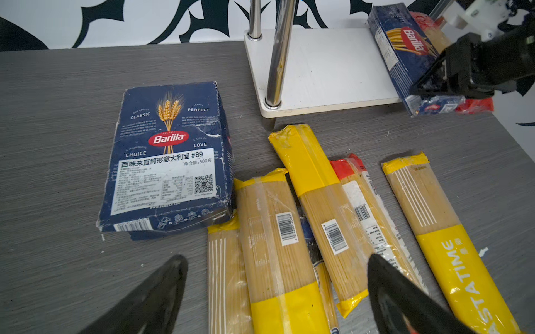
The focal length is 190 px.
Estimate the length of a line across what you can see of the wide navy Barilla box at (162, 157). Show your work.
Physical size ≈ 20.5 cm
Endpoints: (157, 86), (168, 234)
Apparent size = √((168 − 157)² + (234 − 86)²) = 148 px
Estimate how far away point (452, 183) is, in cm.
37.4
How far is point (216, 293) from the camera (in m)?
0.23
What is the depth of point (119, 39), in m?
0.42
